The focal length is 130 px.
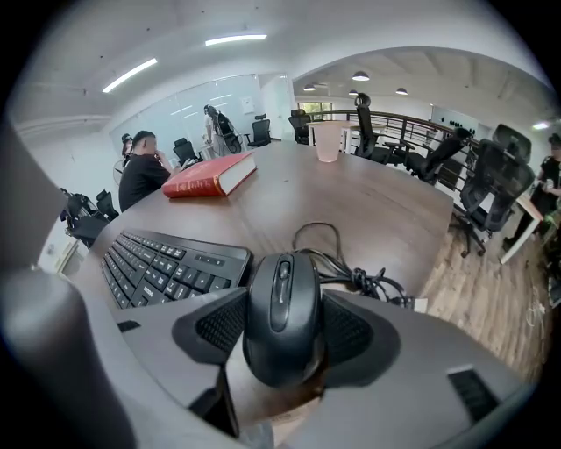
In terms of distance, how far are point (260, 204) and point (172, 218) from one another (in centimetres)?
21.6

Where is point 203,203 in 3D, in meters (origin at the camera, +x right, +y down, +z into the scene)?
(-0.183, -0.052, 0.277)

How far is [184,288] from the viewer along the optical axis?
0.357 ft

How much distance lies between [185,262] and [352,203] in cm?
25.0

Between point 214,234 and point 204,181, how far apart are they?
0.150m

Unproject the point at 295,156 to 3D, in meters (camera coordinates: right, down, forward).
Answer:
(0.043, -0.241, 0.429)

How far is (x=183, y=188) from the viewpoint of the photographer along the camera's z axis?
0.292 metres

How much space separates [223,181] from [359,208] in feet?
0.890

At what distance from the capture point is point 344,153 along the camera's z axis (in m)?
0.401

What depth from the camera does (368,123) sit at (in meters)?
1.078

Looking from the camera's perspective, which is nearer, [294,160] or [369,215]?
[369,215]

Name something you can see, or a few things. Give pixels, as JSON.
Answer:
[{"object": "mouse", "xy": [281, 320]}]

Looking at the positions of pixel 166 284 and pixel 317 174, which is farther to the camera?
pixel 317 174

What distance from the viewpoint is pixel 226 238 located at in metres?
0.182

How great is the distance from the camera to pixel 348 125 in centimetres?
142.5

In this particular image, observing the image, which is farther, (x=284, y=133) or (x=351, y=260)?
(x=284, y=133)

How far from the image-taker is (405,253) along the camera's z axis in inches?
4.79

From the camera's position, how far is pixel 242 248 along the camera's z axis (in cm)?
14.2
